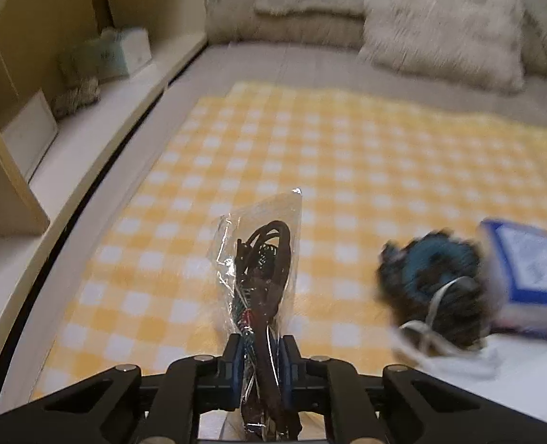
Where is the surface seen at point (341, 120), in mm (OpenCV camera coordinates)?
(92, -140, 469)

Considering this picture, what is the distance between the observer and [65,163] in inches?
14.67

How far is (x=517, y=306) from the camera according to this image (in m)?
0.200

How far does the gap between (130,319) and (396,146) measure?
0.366 meters

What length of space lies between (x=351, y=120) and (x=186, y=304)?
0.343 m

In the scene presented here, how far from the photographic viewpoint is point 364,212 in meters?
0.336

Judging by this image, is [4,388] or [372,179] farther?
[372,179]

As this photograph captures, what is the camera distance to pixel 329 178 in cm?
37.5

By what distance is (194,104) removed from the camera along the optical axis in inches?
19.69

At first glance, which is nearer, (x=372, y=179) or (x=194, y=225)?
(x=194, y=225)

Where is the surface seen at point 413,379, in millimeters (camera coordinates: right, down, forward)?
(38, 41, 83)

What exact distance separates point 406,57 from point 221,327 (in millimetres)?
629

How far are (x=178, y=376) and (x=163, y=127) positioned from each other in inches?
16.88

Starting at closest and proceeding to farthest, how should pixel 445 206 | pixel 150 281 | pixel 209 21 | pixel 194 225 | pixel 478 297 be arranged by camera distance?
pixel 478 297 → pixel 150 281 → pixel 194 225 → pixel 445 206 → pixel 209 21

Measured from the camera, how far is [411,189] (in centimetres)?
36.7

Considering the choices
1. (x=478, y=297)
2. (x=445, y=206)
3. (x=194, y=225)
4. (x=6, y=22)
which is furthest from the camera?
(x=6, y=22)

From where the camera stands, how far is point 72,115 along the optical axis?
1.567 feet

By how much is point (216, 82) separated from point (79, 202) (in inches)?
12.82

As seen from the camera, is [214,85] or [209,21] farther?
[209,21]

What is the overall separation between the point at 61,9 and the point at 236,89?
45.0cm

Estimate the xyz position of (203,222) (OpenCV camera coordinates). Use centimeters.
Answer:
(-6.2, 0.0, 31.4)

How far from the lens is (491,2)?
0.513m

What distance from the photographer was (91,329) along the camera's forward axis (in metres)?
0.228
